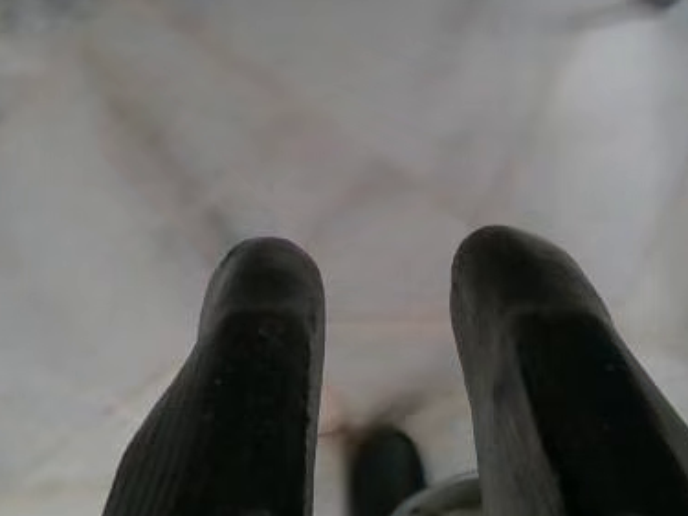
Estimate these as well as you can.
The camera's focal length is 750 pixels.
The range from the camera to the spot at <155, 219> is six hundred sixty-six millimetres.
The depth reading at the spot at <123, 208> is six hundred sixty-seven millimetres.
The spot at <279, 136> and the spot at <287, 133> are eight millimetres apart.
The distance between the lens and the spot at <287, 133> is six hundred eighty-five millimetres.
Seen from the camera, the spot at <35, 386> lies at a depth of six hundred forty-nine millimetres.
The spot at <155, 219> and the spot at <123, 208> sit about thirty millimetres from each other.
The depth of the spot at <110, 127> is six hundred eighty millimetres.
